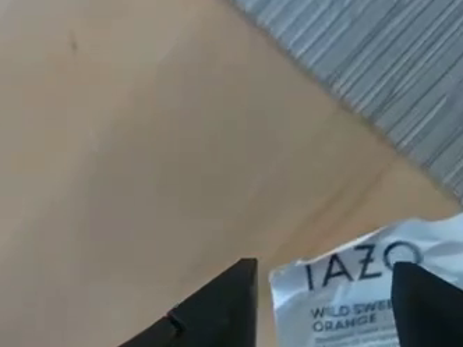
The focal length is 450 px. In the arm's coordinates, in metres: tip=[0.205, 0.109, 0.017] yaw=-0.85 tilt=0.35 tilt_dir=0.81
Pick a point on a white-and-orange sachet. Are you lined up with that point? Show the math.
White-and-orange sachet: pixel (381, 328)
Where the gripper would land: (332, 275)
Offset right in the picture ≈ 0.014 m
Offset up in the picture ≈ -0.015 m
Picture right, in the arm's axes = (cos(yaw), sin(yaw)) = (cos(-0.85), sin(-0.85)) = (0.660, -0.751)
Picture up, in the arm's axes = (-sin(yaw), cos(yaw)) = (0.751, 0.660)
Move = offset right × picture right + offset up × picture up = 0.014 × (0.660, -0.751) + (-0.015) × (0.751, 0.660) = (-0.002, -0.020) m
Target = tip + move = (0.205, 0.109) + (-0.002, -0.020) = (0.203, 0.089) m
Distance to move = √((-0.002)² + (-0.020)²) = 0.02010 m
Lined up (within 0.02 m)? 0.02010 ≥ 0.02, so no
